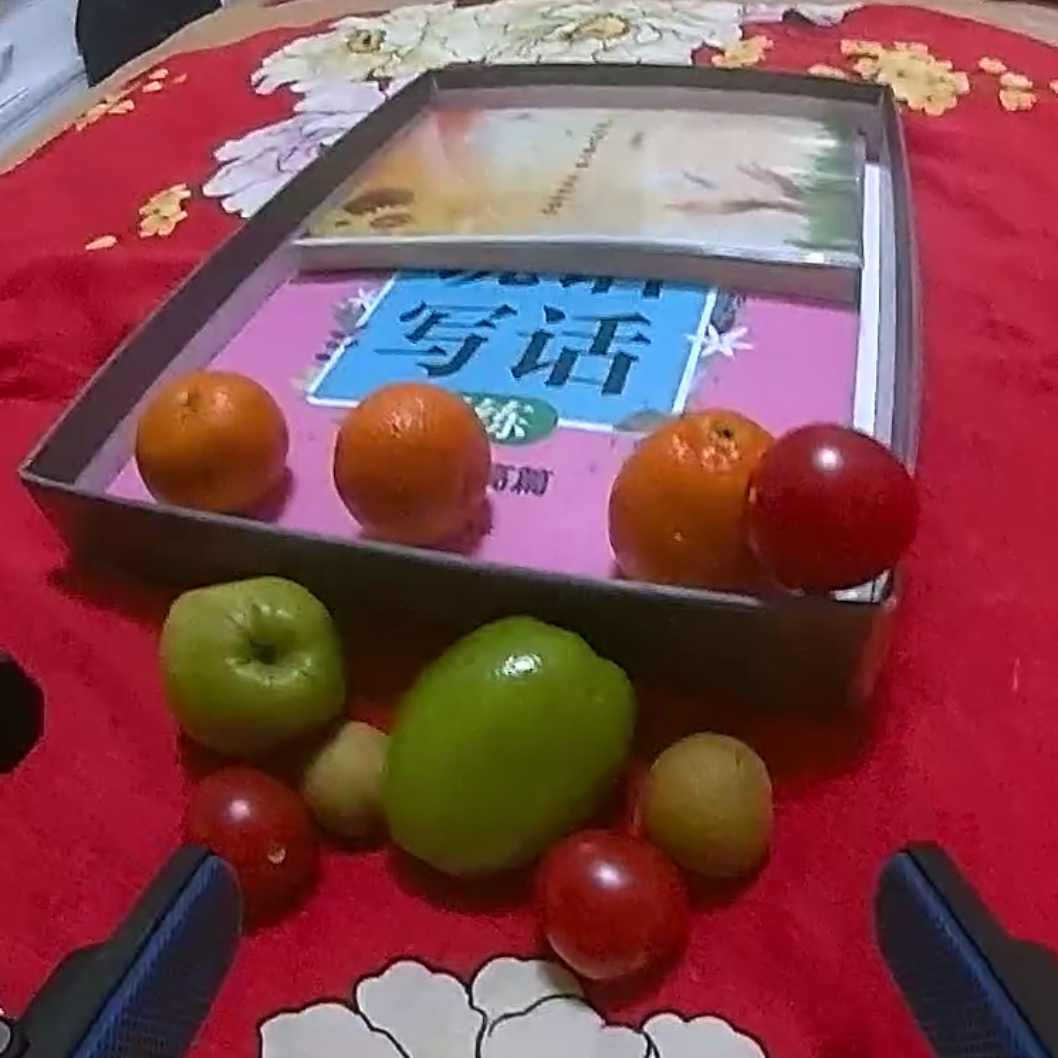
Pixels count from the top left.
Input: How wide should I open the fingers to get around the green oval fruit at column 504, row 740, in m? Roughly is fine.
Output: 0.04 m
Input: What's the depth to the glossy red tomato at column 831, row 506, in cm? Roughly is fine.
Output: 14 cm
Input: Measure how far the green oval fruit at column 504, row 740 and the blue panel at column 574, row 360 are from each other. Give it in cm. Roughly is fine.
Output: 14 cm
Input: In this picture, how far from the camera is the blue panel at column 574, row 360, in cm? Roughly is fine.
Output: 25 cm
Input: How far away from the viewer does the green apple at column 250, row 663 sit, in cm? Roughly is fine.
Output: 17 cm
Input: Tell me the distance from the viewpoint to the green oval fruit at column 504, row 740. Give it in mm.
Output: 154 mm
